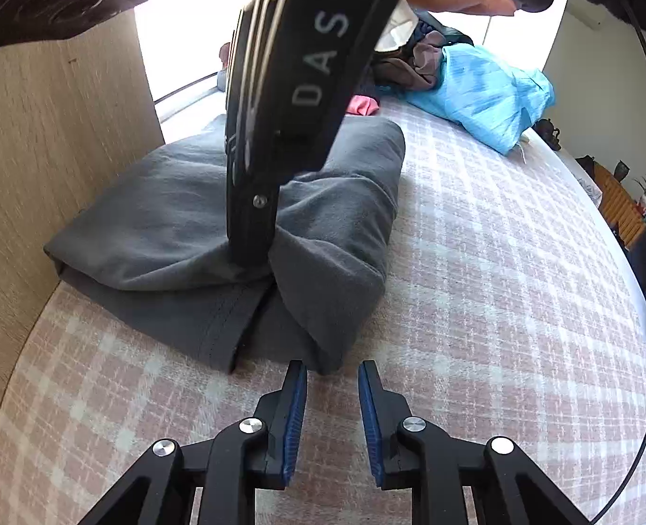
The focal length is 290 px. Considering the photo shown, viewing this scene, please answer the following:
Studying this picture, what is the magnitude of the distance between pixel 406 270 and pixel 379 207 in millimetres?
45

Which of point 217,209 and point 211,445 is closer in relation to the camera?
point 211,445

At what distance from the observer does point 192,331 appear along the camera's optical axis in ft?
0.446

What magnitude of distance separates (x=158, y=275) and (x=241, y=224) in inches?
2.26

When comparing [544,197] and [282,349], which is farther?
[544,197]

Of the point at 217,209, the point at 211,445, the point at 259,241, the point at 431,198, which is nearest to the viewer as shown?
the point at 211,445

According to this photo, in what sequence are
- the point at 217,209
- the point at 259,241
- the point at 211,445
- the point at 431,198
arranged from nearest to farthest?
the point at 211,445 → the point at 259,241 → the point at 217,209 → the point at 431,198

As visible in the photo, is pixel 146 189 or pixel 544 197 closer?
pixel 146 189

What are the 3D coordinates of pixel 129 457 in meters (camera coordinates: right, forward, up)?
(-0.097, 0.095, -0.091)

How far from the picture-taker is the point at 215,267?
5.35 inches

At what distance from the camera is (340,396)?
0.129 metres

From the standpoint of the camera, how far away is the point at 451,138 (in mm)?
369

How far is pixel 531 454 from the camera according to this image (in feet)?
0.350

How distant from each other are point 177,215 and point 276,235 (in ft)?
0.261

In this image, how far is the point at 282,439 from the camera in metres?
0.071

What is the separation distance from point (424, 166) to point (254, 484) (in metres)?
0.311

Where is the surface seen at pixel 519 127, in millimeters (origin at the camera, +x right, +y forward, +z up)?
(293, 336, 215)

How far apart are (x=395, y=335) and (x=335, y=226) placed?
0.225ft

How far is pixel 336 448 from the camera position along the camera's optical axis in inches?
4.40

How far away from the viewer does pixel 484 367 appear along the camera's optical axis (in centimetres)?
14.4

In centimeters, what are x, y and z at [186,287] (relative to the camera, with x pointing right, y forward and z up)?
(-7.1, 14.0, -1.2)

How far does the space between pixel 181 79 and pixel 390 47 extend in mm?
364

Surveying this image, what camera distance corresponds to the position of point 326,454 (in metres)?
0.110
